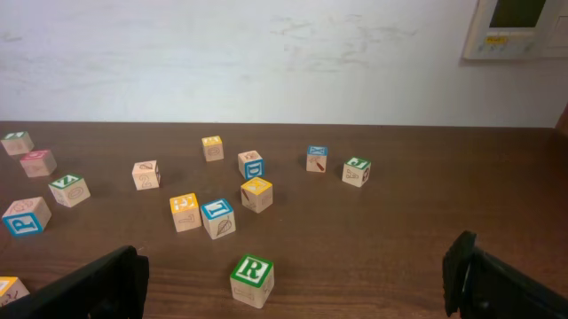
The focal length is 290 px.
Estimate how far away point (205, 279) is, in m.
0.286
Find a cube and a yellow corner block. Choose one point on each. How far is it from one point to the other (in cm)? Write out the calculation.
Cube: at (255, 189), depth ≈ 36.7 cm
Yellow corner block: at (182, 203), depth ≈ 34.2 cm
Difference across the image ≈ 8.6 cm
Depth difference = 36.7 − 34.2 = 2.5 cm
Distance = √(difference across the image² + depth difference²) = √(8.6² + 2.5²) = 9.0 cm
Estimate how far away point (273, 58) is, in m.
0.557
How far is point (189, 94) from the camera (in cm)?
59.9
